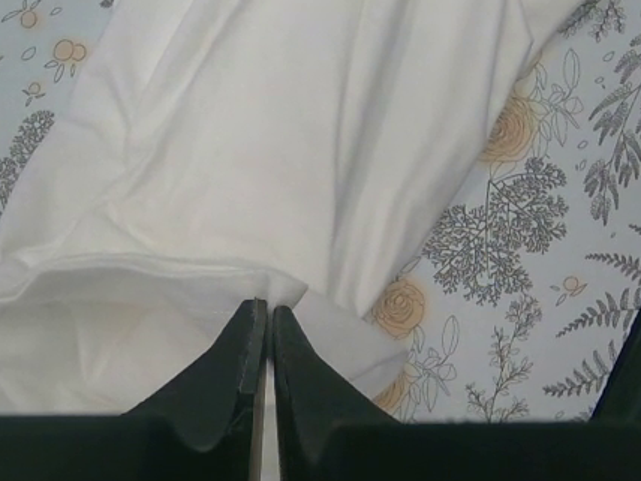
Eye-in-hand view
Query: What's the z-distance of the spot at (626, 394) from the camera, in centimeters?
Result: 31.4 centimeters
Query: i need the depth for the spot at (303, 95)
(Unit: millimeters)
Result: 271 millimeters
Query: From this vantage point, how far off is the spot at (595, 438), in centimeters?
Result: 3.4 centimeters
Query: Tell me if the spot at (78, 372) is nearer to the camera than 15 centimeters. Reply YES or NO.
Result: NO
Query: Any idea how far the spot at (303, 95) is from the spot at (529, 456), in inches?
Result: 9.9 inches
